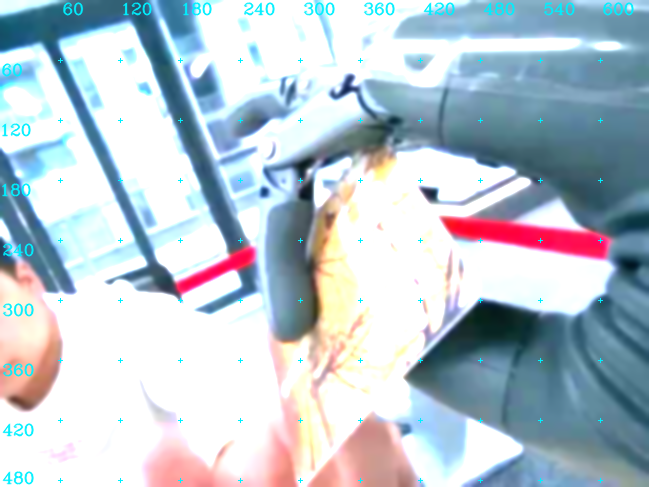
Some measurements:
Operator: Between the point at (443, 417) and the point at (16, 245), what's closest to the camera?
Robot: point at (443, 417)
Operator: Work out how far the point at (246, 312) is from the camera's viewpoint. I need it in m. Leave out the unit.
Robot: 3.39
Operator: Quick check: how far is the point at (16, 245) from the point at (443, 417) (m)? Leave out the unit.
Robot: 2.87
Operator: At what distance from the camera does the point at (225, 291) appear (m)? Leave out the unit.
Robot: 3.63
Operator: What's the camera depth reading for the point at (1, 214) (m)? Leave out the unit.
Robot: 2.74
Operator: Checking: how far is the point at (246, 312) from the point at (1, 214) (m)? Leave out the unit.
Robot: 1.80
